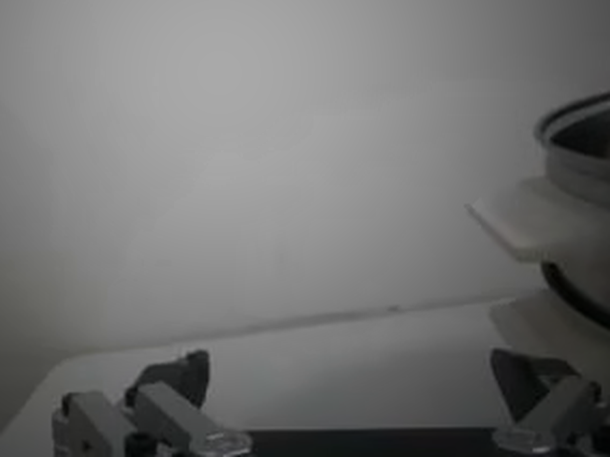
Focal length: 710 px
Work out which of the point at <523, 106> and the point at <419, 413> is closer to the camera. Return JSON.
{"answer": "point at <419, 413>"}
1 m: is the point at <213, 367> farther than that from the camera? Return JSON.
{"answer": false}
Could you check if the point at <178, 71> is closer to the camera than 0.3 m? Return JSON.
{"answer": false}
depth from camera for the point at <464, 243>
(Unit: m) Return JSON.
{"answer_m": 0.700}
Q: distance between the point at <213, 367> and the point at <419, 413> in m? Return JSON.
{"answer_m": 0.204}
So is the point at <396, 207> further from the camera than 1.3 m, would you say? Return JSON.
{"answer": false}
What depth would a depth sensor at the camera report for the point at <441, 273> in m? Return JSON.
{"answer_m": 0.710}
